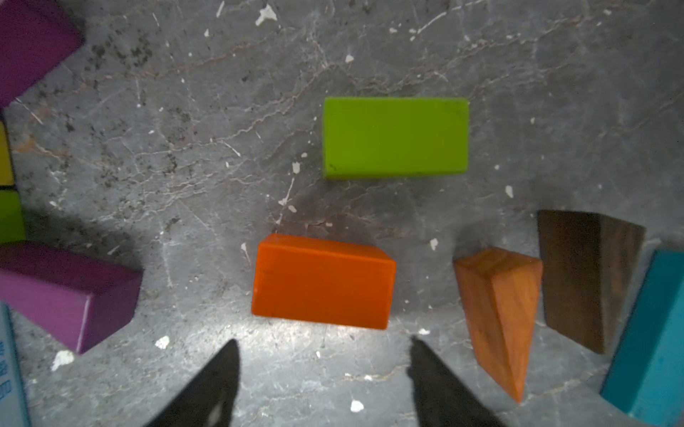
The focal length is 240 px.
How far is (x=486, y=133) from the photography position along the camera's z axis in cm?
13.1

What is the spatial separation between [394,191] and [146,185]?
12.8cm

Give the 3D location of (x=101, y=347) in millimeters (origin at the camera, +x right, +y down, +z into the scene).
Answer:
(-119, 65, 125)

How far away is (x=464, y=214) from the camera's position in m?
0.133

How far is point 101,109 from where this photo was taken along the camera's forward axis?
0.387 ft

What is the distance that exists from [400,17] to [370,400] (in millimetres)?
196

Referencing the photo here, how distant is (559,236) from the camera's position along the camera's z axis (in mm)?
126

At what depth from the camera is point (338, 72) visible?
0.124 meters

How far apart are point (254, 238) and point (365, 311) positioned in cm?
6.6

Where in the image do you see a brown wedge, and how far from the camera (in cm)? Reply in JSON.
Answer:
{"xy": [584, 277], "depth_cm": 11.7}

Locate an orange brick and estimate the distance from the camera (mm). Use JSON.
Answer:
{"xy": [321, 281], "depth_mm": 101}

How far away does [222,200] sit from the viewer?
4.90 inches

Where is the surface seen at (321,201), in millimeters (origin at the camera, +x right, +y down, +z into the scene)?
(-5, -6, 127)

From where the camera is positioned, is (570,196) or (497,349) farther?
(570,196)

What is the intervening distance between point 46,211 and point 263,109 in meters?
0.118

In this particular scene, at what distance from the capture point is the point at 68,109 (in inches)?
4.60

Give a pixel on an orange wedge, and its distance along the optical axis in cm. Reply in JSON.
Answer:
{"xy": [499, 314], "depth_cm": 10.9}

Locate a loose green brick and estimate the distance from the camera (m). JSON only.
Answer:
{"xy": [395, 137], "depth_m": 0.099}

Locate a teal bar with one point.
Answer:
(651, 340)

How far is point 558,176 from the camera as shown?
0.444 feet
